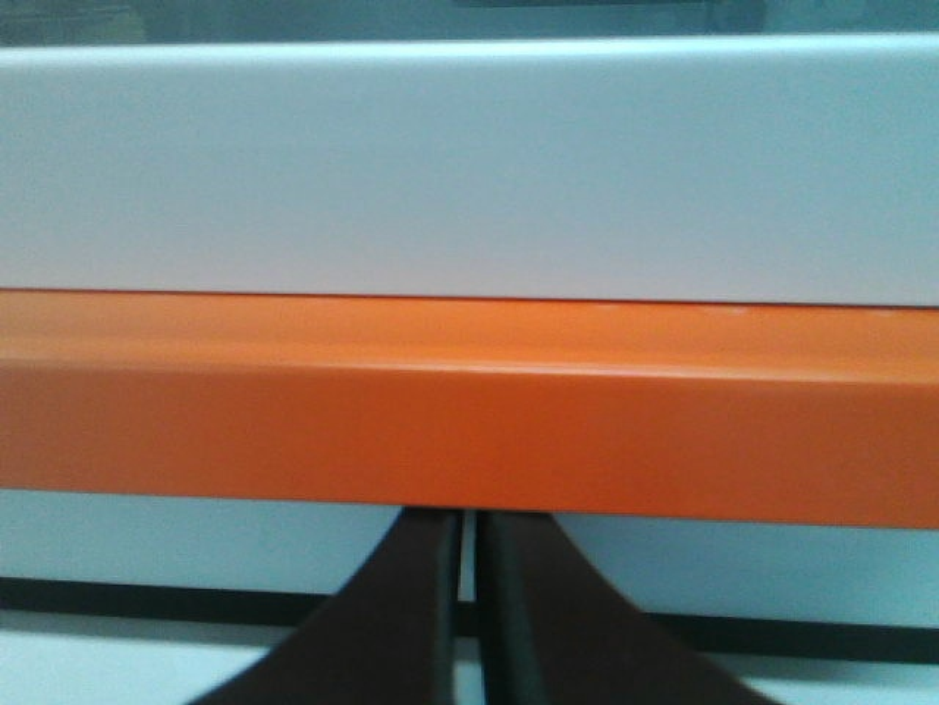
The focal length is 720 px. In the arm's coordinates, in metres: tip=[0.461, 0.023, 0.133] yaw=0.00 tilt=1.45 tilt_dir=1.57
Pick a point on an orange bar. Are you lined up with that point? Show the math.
Orange bar: at (470, 428)
Going straight down, the gripper lands at: (476, 512)
Error right in the image ≈ 0.000 m
Error up in the image ≈ -0.018 m (measured in the arm's xy plane; from this camera angle, the point appears above the landing spot)
Image right, in the arm's axes = (cos(yaw), sin(yaw)) = (cos(0.00), sin(0.00)) = (1.000, 0.000)
Image up, in the arm's axes = (-sin(yaw), cos(yaw)) = (0.000, 1.000)
Move = error right × image right + error up × image up = 0.000 × (1.000, 0.000) + (-0.018) × (0.000, 1.000) = (0.000, -0.018) m
Target = tip + move = (0.461, 0.023) + (0.000, -0.018) = (0.461, 0.005) m
Length of the move = √(0.000² + (-0.018)²) = 0.018 m
Lined up (within 0.02 m)? 0.018 < 0.02, so yes
